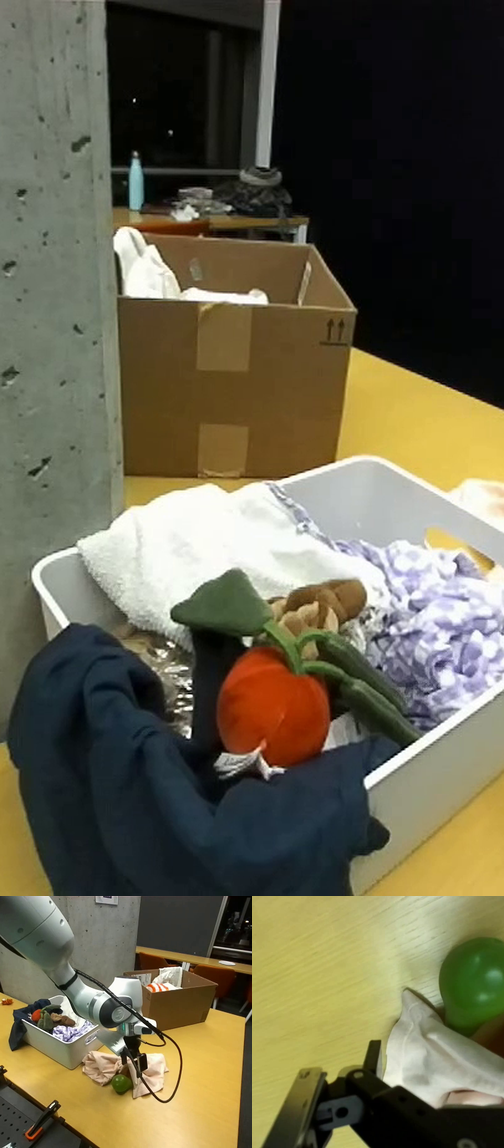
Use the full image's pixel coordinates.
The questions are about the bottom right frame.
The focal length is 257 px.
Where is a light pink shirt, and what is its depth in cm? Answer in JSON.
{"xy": [428, 1053], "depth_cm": 24.8}
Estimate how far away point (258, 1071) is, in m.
0.340
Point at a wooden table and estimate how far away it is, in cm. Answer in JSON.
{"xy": [288, 983], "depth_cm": 28.6}
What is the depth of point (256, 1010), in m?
0.306
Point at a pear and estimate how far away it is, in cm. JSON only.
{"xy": [481, 980], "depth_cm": 18.9}
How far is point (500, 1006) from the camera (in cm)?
19.9
